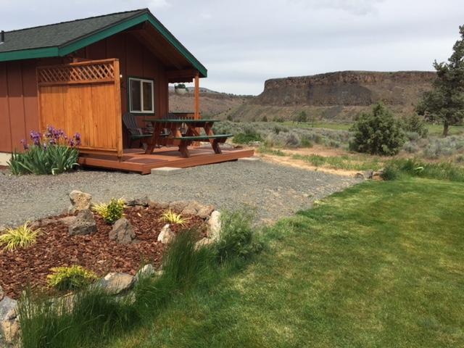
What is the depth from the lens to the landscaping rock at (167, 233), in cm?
370.0
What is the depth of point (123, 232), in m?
3.580
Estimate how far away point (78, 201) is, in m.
4.207
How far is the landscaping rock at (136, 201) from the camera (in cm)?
464.5
